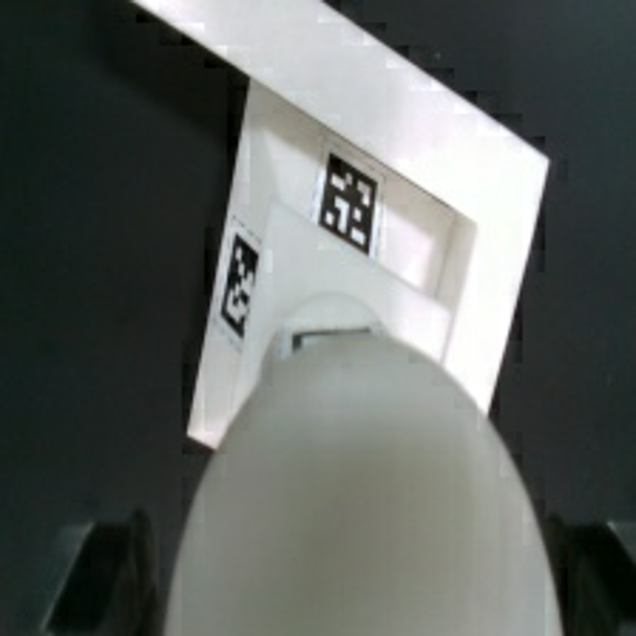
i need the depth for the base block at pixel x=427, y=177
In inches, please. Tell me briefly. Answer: 6 in or so.
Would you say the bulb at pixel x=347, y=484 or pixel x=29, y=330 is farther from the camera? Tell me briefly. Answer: Pixel x=29, y=330, I'd say.
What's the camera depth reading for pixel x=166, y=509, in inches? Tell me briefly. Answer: 8 in or so.
